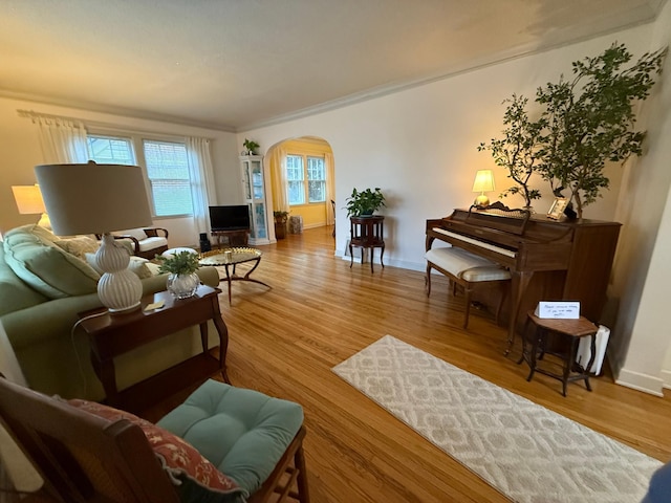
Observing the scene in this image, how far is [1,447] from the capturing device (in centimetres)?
105

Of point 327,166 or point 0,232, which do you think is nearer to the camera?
point 0,232

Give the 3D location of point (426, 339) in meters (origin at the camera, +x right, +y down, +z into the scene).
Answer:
(0.77, 0.74, 2.28)

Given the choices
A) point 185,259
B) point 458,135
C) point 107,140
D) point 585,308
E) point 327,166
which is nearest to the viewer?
point 185,259

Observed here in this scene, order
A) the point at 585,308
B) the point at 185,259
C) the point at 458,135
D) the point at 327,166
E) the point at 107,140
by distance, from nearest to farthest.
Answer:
the point at 185,259 < the point at 585,308 < the point at 458,135 < the point at 107,140 < the point at 327,166

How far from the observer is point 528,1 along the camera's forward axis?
6.90 ft

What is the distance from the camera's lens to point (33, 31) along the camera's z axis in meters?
2.32

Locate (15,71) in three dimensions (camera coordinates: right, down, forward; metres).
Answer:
(-3.68, -2.07, 3.10)

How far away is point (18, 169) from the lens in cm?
382

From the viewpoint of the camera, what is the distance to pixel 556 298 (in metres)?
2.05

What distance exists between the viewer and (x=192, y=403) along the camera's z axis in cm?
106

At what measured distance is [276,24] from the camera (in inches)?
91.4

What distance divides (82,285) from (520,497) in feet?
7.90

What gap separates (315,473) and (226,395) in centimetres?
58

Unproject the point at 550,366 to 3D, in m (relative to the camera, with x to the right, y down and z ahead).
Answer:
(1.54, 0.82, 1.92)

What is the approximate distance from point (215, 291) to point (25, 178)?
4.47m

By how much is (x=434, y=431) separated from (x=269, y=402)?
0.94m

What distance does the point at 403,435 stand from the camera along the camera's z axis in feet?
4.64

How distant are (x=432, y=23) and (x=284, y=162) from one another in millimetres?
5323

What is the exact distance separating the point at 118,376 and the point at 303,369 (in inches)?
43.3

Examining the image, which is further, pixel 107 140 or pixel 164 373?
pixel 107 140

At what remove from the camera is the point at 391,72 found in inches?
133
